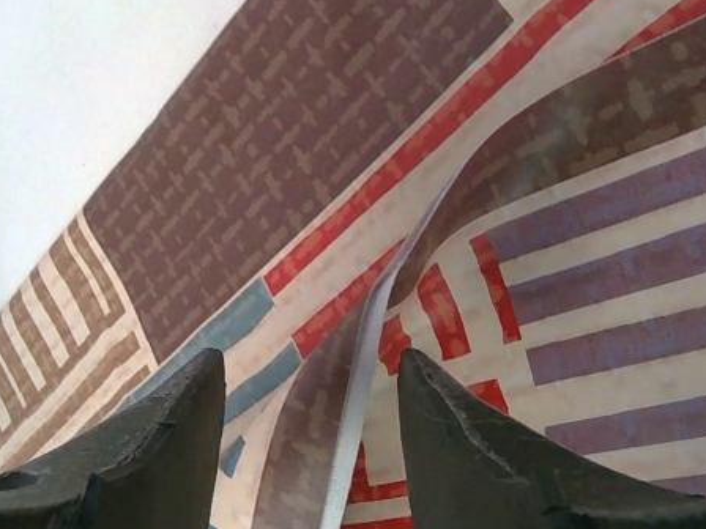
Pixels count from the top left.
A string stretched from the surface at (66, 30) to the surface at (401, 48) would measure 20 cm.
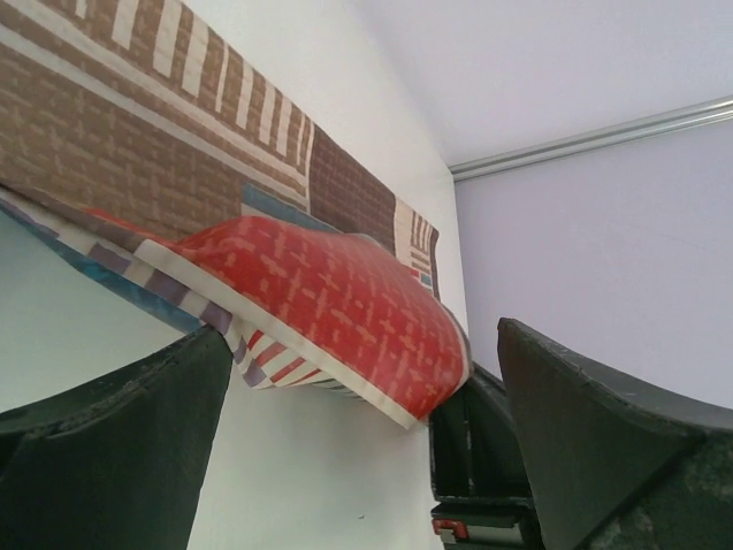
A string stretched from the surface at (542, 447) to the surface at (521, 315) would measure 77 cm.
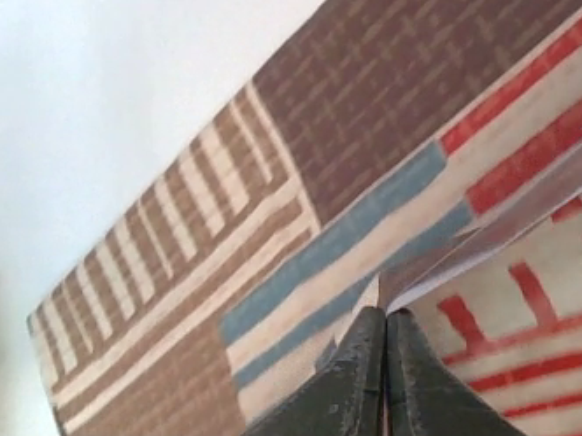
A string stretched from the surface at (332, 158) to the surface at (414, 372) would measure 20 cm.
